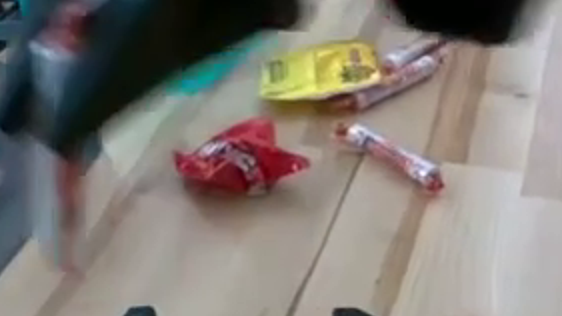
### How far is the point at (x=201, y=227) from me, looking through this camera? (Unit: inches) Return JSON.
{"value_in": 14.4}

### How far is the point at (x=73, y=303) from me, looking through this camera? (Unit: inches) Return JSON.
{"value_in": 13.0}

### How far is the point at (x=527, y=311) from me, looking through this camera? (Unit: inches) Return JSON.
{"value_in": 11.9}

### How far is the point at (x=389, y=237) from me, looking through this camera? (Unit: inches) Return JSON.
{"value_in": 13.6}

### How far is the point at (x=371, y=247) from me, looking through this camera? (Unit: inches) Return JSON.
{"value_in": 13.5}

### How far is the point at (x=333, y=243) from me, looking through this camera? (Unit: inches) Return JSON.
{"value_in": 13.6}

